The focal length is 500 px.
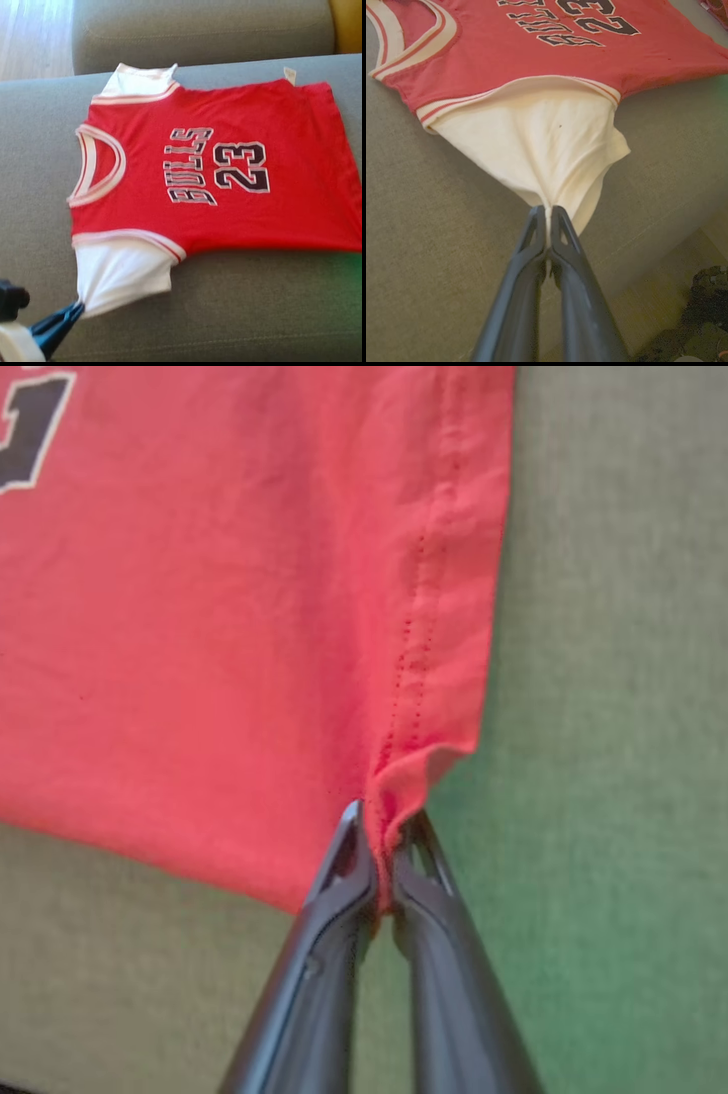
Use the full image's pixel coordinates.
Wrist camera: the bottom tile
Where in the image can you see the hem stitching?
(415, 618)

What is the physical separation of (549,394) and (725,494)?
5.3cm

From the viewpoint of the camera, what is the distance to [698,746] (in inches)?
4.55

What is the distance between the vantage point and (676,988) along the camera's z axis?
110 mm

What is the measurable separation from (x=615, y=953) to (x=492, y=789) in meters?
0.049

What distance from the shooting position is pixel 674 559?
0.122m

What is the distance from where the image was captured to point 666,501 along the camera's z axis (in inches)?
4.90

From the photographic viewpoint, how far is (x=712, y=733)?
0.377 feet

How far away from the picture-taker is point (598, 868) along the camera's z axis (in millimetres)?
119

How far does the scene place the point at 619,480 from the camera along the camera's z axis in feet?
0.423

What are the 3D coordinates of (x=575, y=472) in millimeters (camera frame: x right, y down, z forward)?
(55, -67, 133)

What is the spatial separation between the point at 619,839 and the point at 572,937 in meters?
0.027

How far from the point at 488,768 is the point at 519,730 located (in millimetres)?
13

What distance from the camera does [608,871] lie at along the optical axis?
11.8cm

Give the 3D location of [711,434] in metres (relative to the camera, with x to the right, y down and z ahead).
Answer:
(0.085, -0.073, 0.124)
